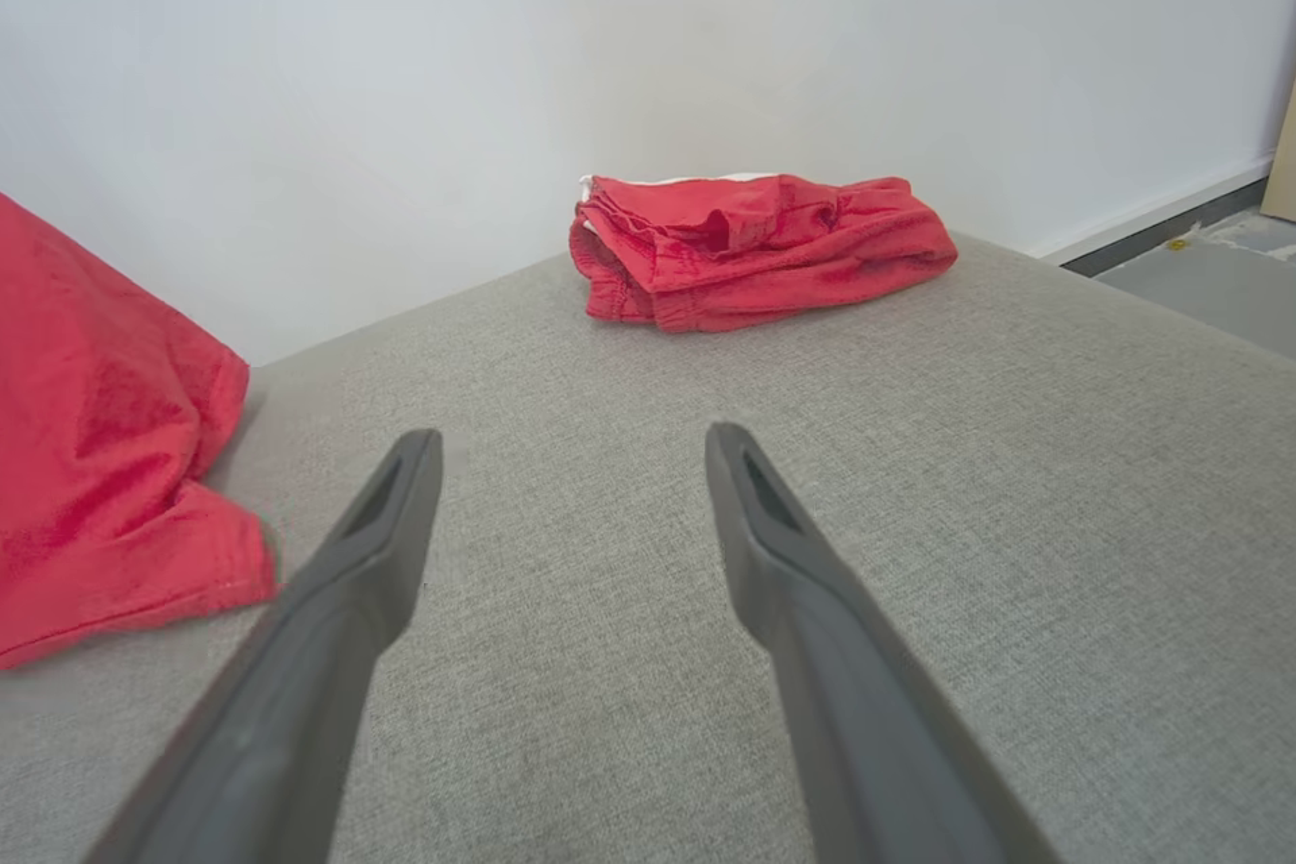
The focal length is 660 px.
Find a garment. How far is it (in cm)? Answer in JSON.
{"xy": [708, 254], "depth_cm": 29.4}
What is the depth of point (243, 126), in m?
0.515
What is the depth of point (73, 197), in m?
0.501
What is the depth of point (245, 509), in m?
0.278
